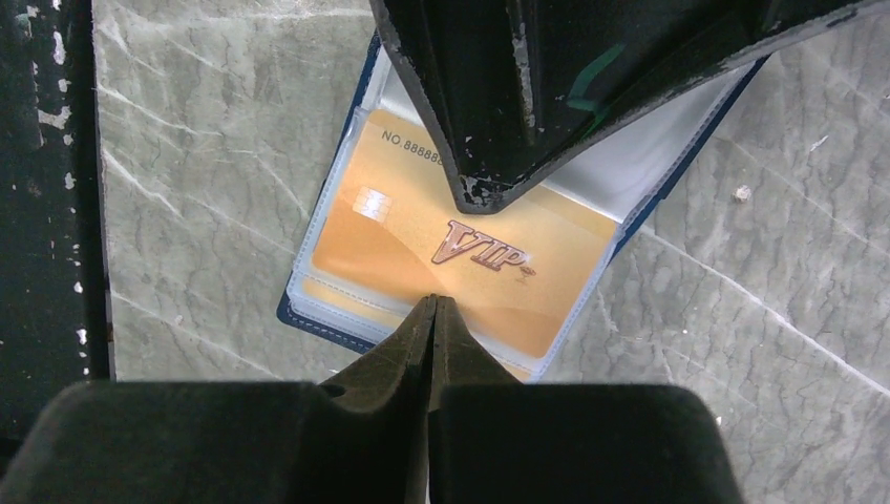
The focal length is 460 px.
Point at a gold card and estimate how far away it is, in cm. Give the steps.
Location: (511, 261)
Opposite edges: (339, 187), (576, 301)
Size in pixels = sqrt((576 - 339)^2 + (301 - 187)^2) = 263 px
True size: about 8.7 cm
Depth = focal length * true size / size in pixels = 460 * 8.7 / 263 = 15.2 cm
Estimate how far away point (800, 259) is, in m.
0.170
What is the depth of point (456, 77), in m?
0.099
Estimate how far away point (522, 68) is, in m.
0.094
